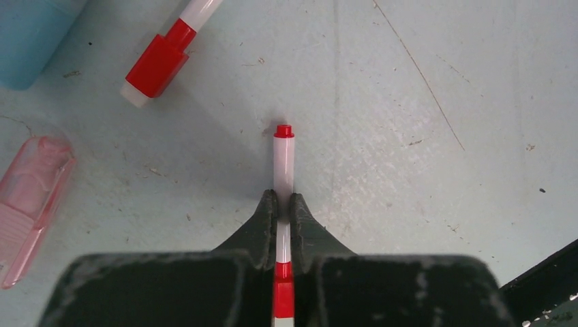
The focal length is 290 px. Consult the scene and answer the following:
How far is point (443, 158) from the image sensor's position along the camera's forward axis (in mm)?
152

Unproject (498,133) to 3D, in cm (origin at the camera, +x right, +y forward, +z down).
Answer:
(10.7, 15.0, -1.6)

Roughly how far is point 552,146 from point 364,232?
0.11 meters

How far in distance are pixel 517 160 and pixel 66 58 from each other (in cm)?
22.6

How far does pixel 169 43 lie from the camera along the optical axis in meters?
0.12

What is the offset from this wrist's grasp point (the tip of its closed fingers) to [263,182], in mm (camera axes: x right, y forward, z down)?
(-12, 0, -9)

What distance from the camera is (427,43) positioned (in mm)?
134

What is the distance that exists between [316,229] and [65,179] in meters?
0.12

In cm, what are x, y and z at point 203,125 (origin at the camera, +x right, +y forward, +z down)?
(-4.1, 13.9, -1.9)

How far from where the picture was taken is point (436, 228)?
6.48 inches

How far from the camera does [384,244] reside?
16.6cm

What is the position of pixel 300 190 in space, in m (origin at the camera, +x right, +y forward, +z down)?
(0.005, 0.153, 0.013)

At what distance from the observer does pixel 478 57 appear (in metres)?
0.14

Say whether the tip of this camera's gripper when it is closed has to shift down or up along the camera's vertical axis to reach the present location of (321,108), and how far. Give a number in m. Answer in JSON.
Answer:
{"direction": "up", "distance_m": 0.045}

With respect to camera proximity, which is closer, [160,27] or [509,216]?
[160,27]

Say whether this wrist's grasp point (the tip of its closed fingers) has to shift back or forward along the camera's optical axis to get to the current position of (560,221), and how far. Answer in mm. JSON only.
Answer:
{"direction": "forward", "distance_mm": 19}

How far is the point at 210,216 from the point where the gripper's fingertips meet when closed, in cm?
4.2

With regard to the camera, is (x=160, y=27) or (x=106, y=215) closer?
(x=160, y=27)

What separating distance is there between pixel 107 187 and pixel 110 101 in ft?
0.14

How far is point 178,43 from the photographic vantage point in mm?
118

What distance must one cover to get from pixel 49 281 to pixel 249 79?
155 millimetres

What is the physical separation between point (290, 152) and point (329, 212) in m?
0.04

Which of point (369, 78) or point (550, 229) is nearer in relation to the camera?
point (369, 78)

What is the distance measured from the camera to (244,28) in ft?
0.42

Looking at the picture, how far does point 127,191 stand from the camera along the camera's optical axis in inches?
5.78
